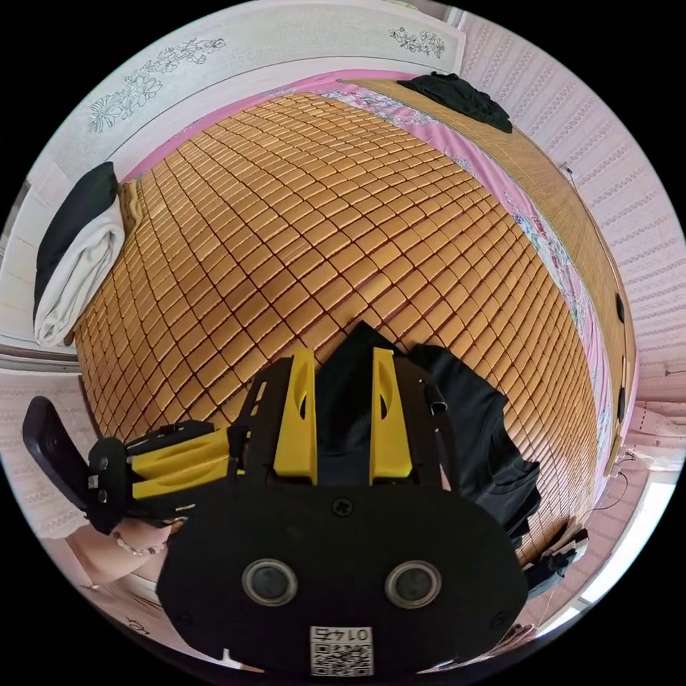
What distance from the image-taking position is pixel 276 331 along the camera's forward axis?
0.183 m

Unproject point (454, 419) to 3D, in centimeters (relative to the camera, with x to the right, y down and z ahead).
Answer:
(11.8, 7.4, 18.5)

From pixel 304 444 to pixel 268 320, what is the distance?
14.6 centimetres

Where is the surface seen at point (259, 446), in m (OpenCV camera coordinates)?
(-0.030, 0.034, 0.063)

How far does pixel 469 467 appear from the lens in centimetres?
18.2

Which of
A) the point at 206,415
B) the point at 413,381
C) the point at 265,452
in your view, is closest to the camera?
the point at 265,452

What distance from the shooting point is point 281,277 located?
0.188m

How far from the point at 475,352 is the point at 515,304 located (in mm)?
109

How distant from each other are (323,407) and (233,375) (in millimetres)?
93

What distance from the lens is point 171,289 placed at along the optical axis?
0.179 meters

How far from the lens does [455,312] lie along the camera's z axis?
19.8 cm

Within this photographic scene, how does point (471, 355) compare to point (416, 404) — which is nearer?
point (416, 404)

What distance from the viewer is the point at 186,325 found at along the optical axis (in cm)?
17.6

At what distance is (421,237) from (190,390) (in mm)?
307

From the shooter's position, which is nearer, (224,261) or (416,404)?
(416,404)

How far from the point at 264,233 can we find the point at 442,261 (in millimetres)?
205

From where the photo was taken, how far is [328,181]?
0.665 feet

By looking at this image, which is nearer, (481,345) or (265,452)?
(265,452)

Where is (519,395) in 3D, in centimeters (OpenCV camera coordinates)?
(23.5, 6.0, 19.9)

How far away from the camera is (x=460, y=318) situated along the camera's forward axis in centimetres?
19.8

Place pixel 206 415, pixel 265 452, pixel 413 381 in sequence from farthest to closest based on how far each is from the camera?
pixel 206 415
pixel 413 381
pixel 265 452

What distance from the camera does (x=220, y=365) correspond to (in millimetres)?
176

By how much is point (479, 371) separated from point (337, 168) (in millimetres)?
315
